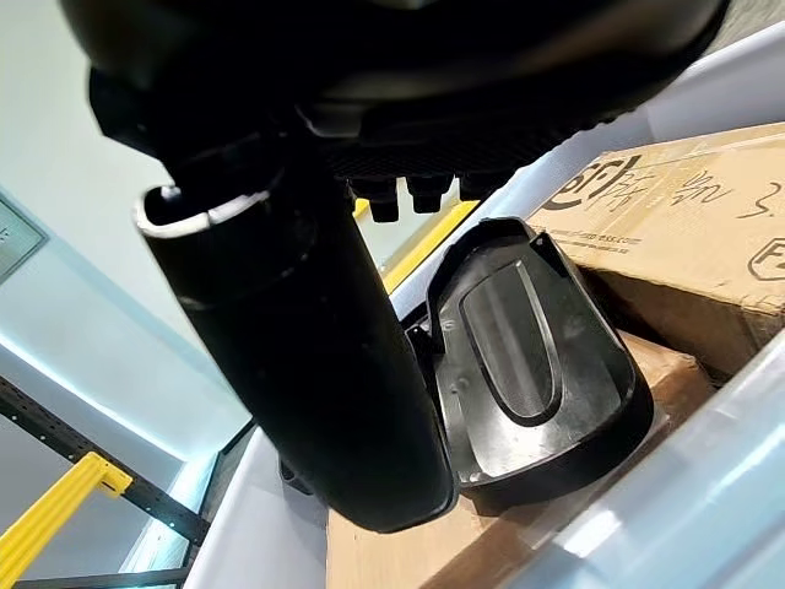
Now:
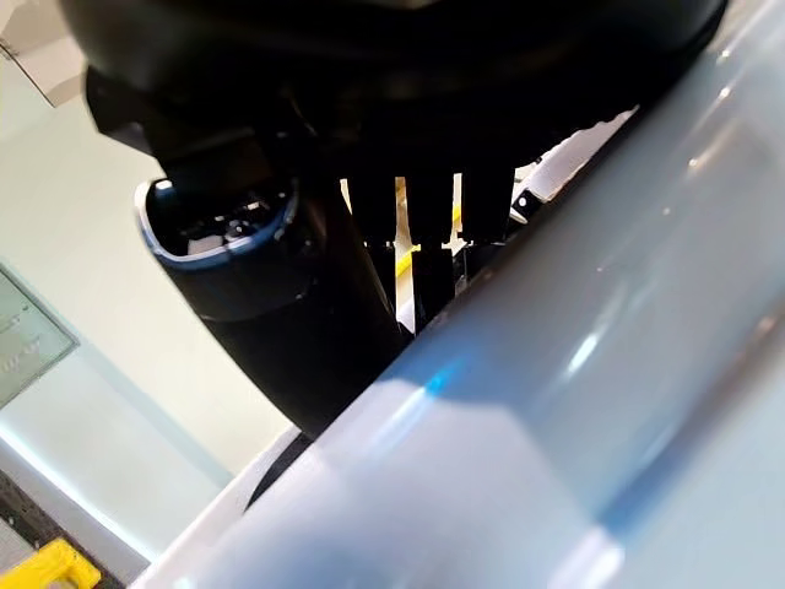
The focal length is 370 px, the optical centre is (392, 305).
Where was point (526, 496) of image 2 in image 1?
out of view
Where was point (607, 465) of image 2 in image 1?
out of view
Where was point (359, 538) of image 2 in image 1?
out of view
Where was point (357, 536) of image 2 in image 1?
out of view
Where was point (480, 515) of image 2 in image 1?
out of view
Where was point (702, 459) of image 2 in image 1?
out of view
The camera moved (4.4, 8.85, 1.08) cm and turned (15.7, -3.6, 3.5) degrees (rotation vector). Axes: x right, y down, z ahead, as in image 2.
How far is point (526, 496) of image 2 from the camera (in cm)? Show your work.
Match in image 1: out of view, so can't triangulate
Estimated depth ≈ 5.3 cm
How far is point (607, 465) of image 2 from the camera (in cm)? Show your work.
Match in image 1: out of view, so can't triangulate
Estimated depth ≈ 5.2 cm
